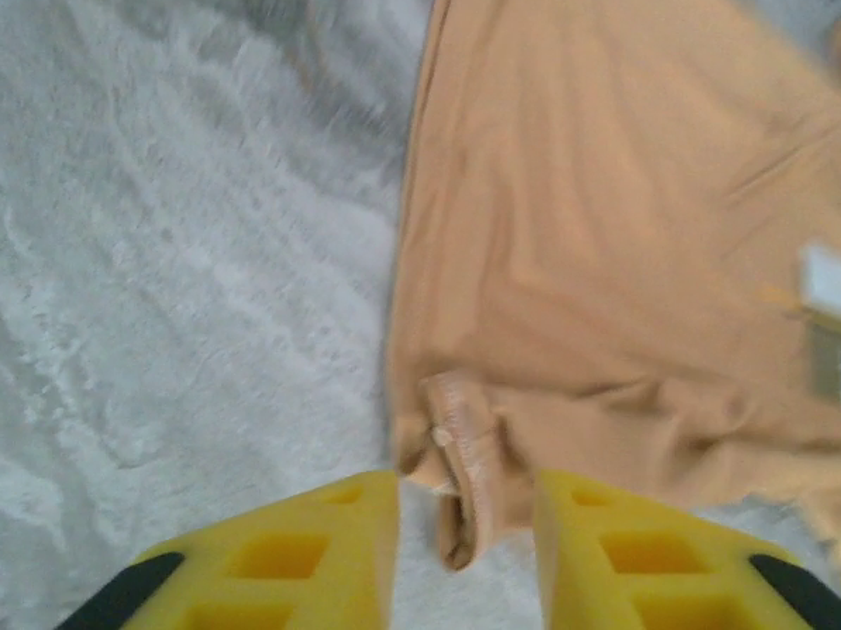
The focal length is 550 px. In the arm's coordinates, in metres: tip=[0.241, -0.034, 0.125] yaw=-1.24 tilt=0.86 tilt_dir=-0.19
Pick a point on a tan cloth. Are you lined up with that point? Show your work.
Tan cloth: pixel (630, 157)
Spot straight below the gripper: (302, 473)
Error right in the image ≈ 0.170 m
Error up in the image ≈ 0.165 m
Image right, in the arm's axes = (cos(yaw), sin(yaw)) = (cos(-1.24), sin(-1.24)) = (0.325, -0.946)
Image up, in the arm's axes = (-sin(yaw), cos(yaw)) = (0.946, 0.325)
Move = error right × image right + error up × image up = 0.170 × (0.325, -0.946) + 0.165 × (0.946, 0.325) = (0.211, -0.107) m
Target = tip + move = (0.241, -0.034) + (0.211, -0.107) = (0.452, -0.141) m
Distance to move = √(0.211² + (-0.107)²) = 0.237 m
Lined up (within 0.02 m)? 0.237 ≥ 0.02, so no
